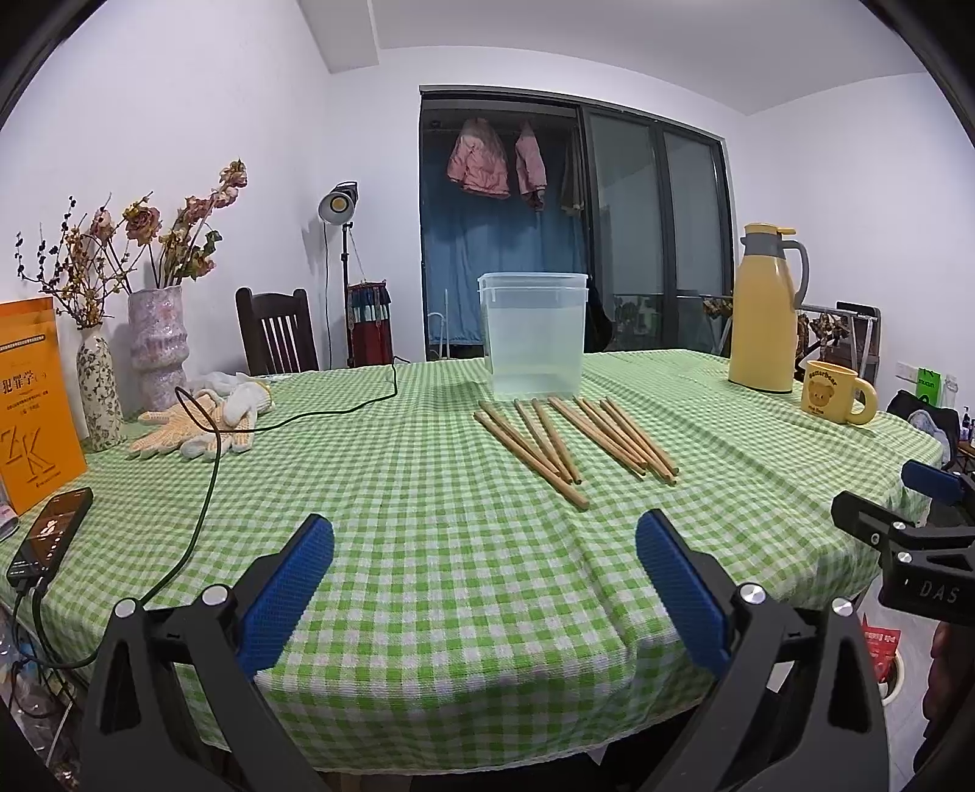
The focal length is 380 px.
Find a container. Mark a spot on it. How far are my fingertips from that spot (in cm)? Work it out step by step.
Where the fingertips would meet: pixel (482, 508), depth ≈ 13.1 cm
Container: pixel (533, 314), depth ≈ 48.9 cm
Ahead = object depth - fingertip depth = 48.9 - 13.1 = 35.8 cm
Right of the fingertips ≈ 6.7 cm
Down from the fingertips ≈ -16.3 cm
Total distance = sqrt(ahead^2 + right^2 + down^2) = sqrt(35.8^2 + 6.7^2 + (-16.3)^2) = 39.9 cm
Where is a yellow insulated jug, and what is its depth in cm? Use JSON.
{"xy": [766, 301], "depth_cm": 49.8}
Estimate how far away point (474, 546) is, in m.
0.213
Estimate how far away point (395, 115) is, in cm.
170.3
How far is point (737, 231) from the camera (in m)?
2.202
